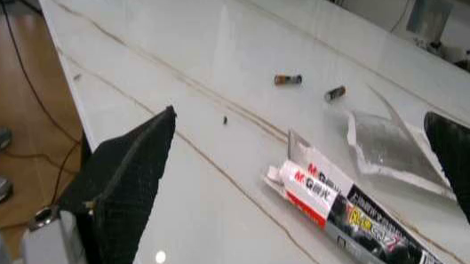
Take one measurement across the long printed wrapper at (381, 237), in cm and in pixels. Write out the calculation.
Physical size: about 3.6 cm
Opposite edges: (360, 262), (395, 221)
Size in pixels = sqrt((395 - 360)^2 + (262 - 221)^2) = 54 px
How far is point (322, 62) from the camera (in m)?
0.483
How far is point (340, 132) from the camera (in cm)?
31.8
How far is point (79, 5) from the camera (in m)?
0.433
